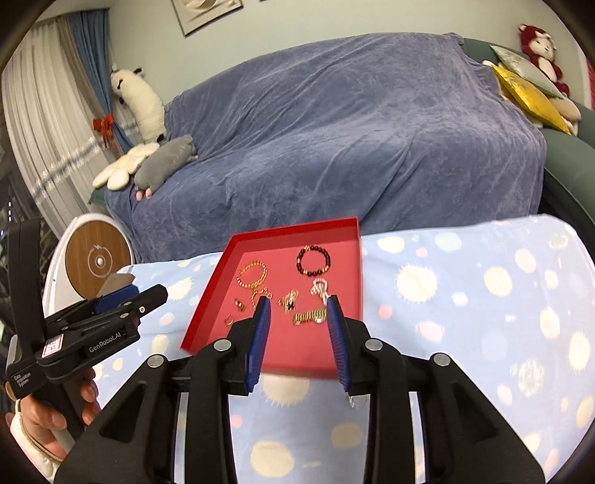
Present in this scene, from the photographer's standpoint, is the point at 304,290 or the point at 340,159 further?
the point at 340,159

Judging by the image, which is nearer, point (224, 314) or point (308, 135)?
point (224, 314)

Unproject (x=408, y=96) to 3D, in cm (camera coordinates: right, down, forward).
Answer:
(52.2, -68.2, 82.6)

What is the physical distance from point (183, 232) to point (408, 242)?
3.200 ft

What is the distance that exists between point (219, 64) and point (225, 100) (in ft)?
1.182

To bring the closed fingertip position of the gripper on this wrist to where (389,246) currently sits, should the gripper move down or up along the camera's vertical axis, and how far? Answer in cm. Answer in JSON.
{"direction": "up", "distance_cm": 2.9}

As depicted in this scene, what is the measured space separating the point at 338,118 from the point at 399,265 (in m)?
0.844

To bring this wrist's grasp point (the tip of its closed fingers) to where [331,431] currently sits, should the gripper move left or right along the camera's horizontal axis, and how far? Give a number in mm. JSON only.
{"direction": "right", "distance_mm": 35}

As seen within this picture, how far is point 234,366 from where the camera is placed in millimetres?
70

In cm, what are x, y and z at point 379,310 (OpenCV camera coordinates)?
(10.7, 9.1, 28.0)

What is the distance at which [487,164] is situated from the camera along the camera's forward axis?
57.9 centimetres

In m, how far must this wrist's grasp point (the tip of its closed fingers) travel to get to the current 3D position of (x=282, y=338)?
0.193

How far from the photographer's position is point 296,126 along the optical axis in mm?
993

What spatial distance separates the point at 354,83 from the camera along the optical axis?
0.890 meters

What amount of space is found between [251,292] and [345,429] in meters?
0.260

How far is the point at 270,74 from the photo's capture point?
1004 mm

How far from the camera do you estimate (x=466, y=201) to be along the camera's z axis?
0.649 m

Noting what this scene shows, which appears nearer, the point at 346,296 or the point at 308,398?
the point at 308,398

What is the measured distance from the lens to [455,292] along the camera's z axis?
0.258 m

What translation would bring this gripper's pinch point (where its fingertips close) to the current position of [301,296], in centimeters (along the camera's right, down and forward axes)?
(0.4, 4.6, 21.0)

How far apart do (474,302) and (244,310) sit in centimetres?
34.7

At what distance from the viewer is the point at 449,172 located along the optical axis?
0.635 metres

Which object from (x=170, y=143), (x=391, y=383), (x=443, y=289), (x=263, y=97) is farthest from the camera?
(x=170, y=143)

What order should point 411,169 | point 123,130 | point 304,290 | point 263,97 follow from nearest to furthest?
point 304,290
point 411,169
point 263,97
point 123,130

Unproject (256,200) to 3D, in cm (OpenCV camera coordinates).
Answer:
(-15.5, -15.6, 84.7)

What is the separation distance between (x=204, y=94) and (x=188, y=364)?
5.287ft

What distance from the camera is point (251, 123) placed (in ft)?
3.525
